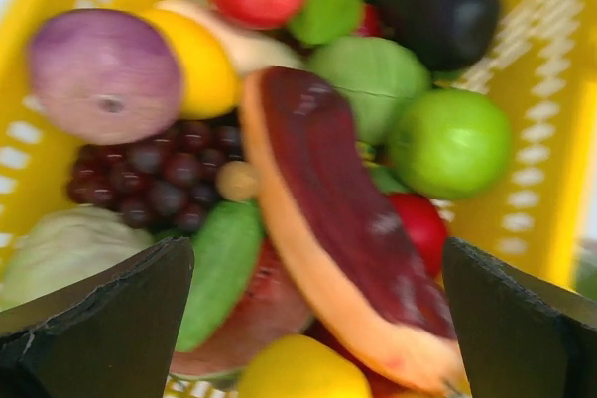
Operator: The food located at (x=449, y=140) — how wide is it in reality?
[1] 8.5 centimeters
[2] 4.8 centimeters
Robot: [1]
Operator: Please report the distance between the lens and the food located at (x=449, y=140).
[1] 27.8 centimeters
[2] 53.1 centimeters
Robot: [1]
